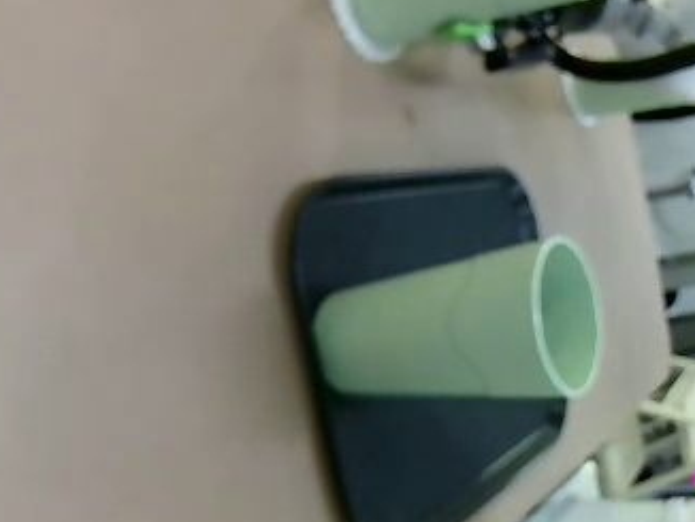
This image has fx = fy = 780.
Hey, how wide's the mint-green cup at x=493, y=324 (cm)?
7.2 cm
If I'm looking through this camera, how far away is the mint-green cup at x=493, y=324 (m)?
0.394 m
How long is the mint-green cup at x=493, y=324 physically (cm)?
17.1 cm
